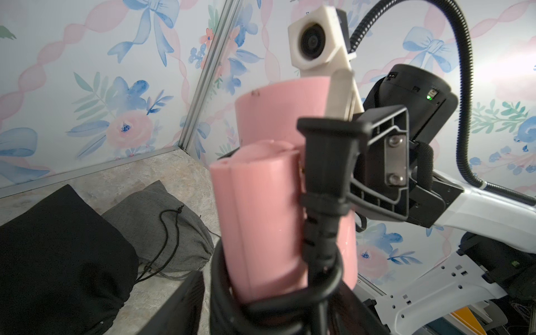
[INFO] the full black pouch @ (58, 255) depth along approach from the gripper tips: 4 inches
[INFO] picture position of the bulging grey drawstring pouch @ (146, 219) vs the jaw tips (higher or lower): higher
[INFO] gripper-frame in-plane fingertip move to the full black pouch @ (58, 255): 11 inches left, 5 inches down
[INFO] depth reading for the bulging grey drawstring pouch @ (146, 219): 15 inches
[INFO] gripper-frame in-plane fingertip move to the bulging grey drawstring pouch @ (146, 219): 9 inches left, 7 inches down
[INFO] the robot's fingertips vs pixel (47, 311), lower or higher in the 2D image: higher
